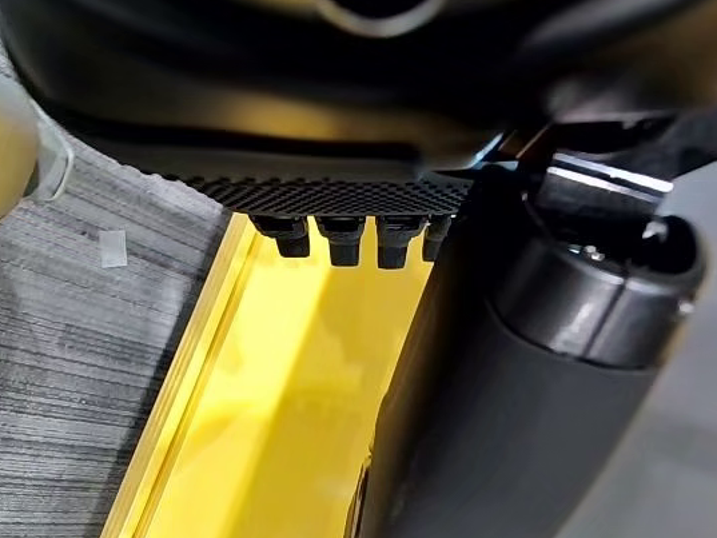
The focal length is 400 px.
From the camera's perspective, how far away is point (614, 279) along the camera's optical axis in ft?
0.15

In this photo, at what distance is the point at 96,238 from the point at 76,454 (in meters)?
0.25

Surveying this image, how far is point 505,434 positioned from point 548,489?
0.043ft

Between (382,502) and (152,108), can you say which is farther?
(382,502)

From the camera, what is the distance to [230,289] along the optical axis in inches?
10.67

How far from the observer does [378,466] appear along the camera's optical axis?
2.88 inches

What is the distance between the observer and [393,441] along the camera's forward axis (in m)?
0.07

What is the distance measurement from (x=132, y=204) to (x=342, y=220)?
0.45 meters

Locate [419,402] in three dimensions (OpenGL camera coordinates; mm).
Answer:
(10, -21, -62)

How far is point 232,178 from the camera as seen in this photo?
0.219 feet

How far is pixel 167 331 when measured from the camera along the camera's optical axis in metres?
0.53

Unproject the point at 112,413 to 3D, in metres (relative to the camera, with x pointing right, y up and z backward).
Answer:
(-0.296, -0.175, -0.493)

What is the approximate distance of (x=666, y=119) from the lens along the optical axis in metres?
0.05

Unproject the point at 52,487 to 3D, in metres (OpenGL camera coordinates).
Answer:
(-0.348, -0.250, -0.460)

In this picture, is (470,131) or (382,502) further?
(382,502)

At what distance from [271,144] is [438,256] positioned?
0.099 ft

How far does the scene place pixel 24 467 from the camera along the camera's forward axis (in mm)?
443

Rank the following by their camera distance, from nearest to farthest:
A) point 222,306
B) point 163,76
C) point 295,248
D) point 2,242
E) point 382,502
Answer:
1. point 163,76
2. point 382,502
3. point 295,248
4. point 222,306
5. point 2,242

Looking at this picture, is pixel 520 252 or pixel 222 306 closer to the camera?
pixel 520 252

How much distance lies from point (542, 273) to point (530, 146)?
1.8 centimetres

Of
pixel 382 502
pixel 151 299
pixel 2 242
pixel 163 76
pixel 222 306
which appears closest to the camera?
pixel 163 76

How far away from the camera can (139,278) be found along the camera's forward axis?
49.8 centimetres

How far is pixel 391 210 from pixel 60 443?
54.7 cm
